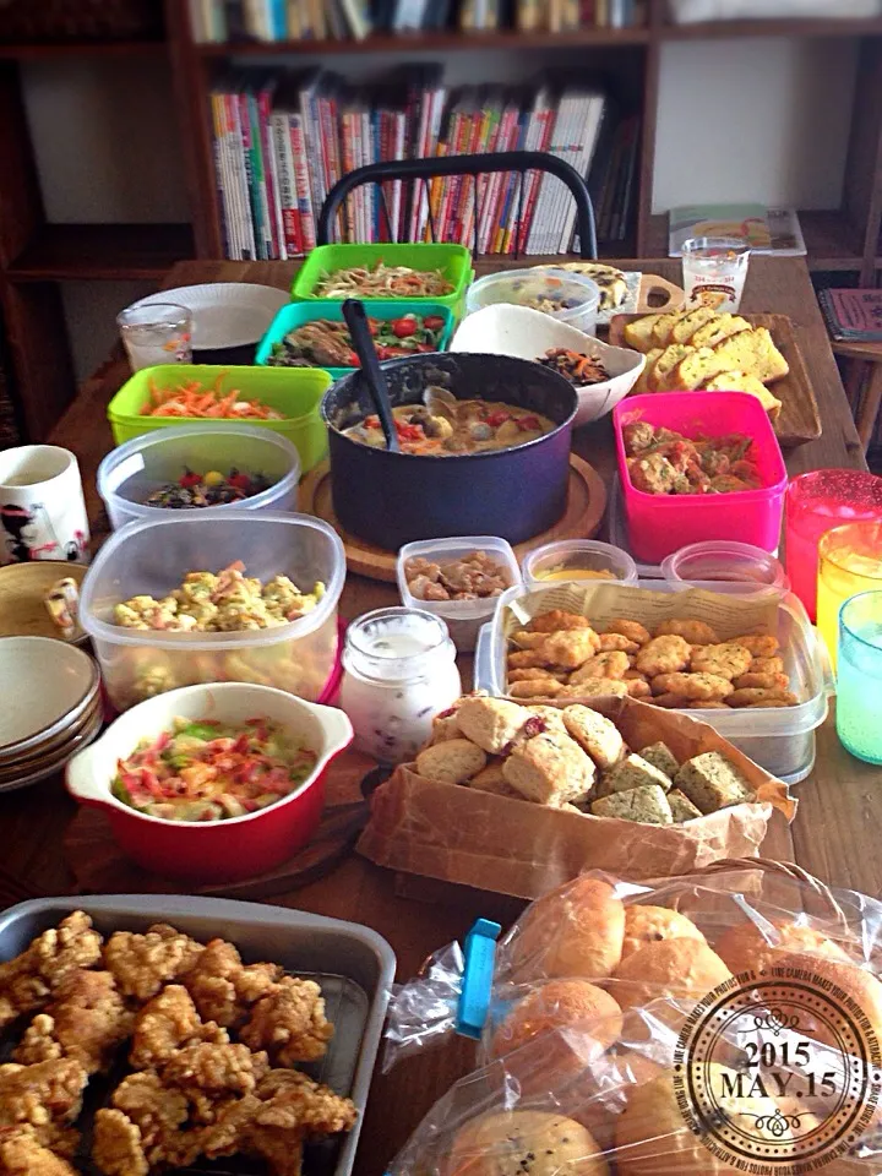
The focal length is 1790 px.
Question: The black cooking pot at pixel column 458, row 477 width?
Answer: 19cm.

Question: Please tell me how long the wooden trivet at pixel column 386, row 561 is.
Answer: 26cm.

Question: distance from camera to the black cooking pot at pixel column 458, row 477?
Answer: 139cm.

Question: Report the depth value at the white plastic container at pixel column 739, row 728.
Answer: 120cm.

